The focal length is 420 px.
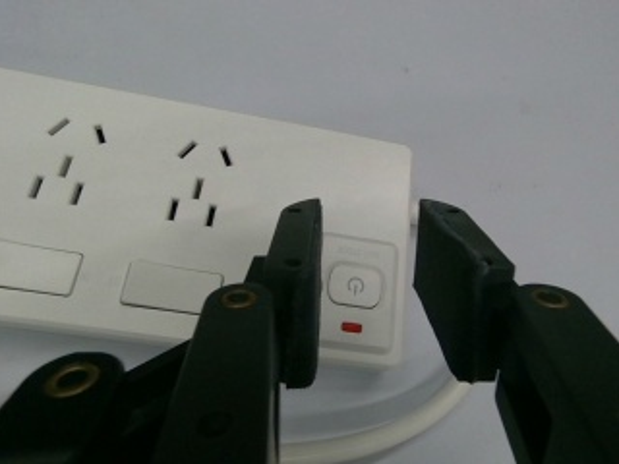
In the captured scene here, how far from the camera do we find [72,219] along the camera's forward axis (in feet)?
0.461

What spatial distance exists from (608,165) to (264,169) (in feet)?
0.577

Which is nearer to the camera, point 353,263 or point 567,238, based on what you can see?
point 353,263

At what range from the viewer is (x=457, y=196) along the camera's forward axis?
0.186 m

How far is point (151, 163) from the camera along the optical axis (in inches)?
5.91

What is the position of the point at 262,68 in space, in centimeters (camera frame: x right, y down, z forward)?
(-2.2, -7.7, 19.9)

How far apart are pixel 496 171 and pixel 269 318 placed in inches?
6.36

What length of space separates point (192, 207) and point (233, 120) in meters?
0.038

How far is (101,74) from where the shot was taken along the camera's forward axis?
0.189m

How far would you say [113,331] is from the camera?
0.131 m

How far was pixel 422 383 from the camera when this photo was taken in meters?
0.158

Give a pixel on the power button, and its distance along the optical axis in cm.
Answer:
(353, 289), 14.0 cm

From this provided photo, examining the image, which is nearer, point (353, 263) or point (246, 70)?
point (353, 263)

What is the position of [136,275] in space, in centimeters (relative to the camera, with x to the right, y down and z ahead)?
(-5.4, 1.4, 13.5)

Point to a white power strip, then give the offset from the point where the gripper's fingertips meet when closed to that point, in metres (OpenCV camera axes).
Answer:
(126, 203), offset (-0.079, -0.016, 0.033)

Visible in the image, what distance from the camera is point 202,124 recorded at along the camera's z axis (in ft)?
0.516

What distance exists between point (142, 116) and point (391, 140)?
106 mm

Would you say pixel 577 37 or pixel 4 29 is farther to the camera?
pixel 577 37

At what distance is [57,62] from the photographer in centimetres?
18.8
